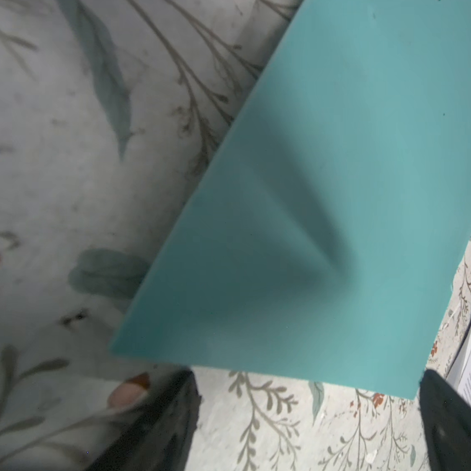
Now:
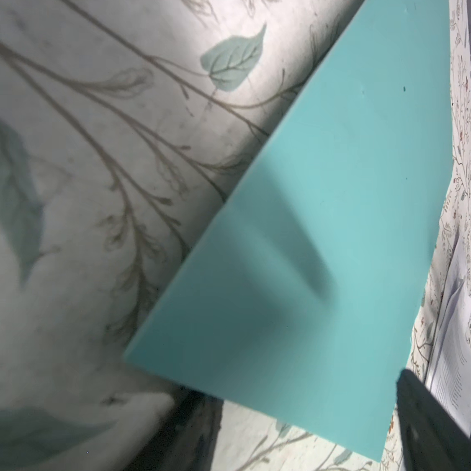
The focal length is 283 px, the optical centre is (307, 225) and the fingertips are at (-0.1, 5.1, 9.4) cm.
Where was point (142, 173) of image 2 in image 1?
[202, 70]
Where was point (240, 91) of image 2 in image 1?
out of view
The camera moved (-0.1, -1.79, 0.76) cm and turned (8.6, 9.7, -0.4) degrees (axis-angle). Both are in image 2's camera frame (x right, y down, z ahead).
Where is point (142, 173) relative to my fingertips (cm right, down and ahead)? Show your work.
In image 1: (202, 70)
Lens distortion: small, but non-square pixels can throw off triangulation
Depth ≈ 7.5 cm
Right of the camera = (x − centre x) × depth / focal length = (142 − 307) × 7.5 / 283 = -4.4 cm
Down from the camera = (y − centre y) × depth / focal length = (173 − 225) × 7.5 / 283 = -1.4 cm
From the fingertips = (right, down, depth) − fingertips = (-4.4, -1.4, 7.5) − (-0.1, 5.1, 9.4) = (-4.3, -6.5, -1.9) cm
Would the fingertips close on that exact spot? no
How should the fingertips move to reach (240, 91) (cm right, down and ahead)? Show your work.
In image 1: out of view, so can't triangulate
Depth ≈ 9.8 cm
Right of the camera ≈ -2.3 cm
Down from the camera ≈ -4.4 cm
From the fingertips = (right, down, depth) − fingertips = (-2.3, -4.4, 9.8) − (-0.1, 5.1, 9.4) = (-2.2, -9.5, 0.4) cm
Would the fingertips close on that exact spot? no
